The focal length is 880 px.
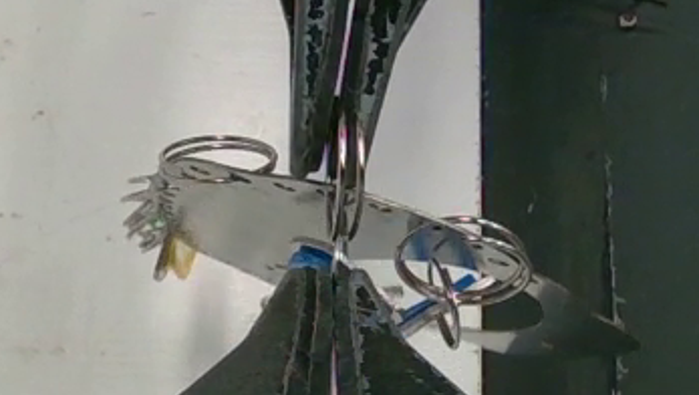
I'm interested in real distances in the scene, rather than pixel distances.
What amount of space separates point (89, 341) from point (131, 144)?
0.306ft

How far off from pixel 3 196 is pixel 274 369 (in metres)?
0.340

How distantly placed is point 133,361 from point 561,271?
19.8cm

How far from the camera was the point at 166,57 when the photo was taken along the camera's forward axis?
1.399 ft

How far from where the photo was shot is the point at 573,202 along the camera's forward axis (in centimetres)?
41.9

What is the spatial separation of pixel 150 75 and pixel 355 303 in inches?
12.74

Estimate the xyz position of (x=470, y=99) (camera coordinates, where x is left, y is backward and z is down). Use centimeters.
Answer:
(-5.9, -43.2, -4.8)

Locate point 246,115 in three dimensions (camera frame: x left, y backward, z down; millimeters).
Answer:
(50, -420, -39)

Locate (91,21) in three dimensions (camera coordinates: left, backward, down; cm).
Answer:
(12.8, -42.9, -8.7)

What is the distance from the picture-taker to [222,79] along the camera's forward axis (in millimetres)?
425

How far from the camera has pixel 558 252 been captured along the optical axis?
0.411 metres

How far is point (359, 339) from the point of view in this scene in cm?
10.7

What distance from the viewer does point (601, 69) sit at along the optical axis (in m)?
0.440

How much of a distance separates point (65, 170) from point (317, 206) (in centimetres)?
28.9

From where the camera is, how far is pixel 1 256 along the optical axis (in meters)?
0.393

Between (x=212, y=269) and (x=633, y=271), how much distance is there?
0.195m

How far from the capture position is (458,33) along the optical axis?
0.442 meters

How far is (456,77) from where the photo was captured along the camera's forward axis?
0.435 meters
